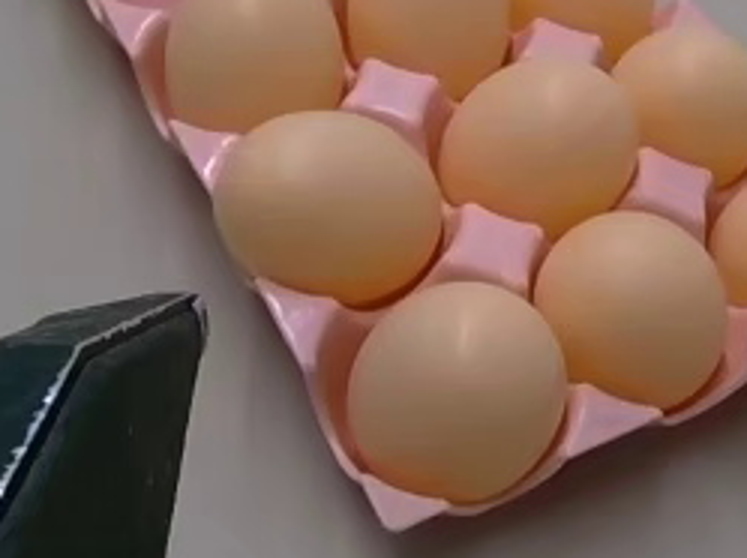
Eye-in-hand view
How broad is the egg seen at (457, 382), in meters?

~0.039 meters

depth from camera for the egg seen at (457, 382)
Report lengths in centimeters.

~21.0 centimeters

